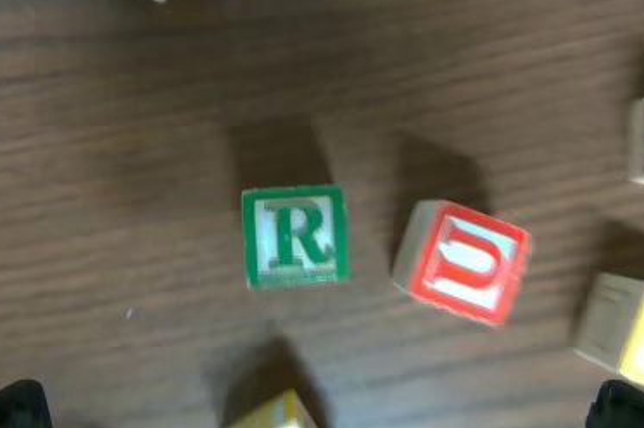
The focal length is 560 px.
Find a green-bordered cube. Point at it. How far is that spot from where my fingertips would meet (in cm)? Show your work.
Where the fingertips would meet: pixel (308, 414), depth ≈ 9.5 cm
Green-bordered cube: pixel (294, 216), depth ≈ 16.2 cm
Forward = object depth − fingertip depth = 16.2 − 9.5 = 6.7 cm
Right of the fingertips ≈ -0.5 cm
Down from the fingertips ≈ -3.4 cm
Total distance = √(forward² + right² + down²) = √(6.7² + (-0.5)² + (-3.4)²) = 7.5 cm
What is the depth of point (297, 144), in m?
0.193
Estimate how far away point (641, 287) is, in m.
0.174
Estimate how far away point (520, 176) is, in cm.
19.7
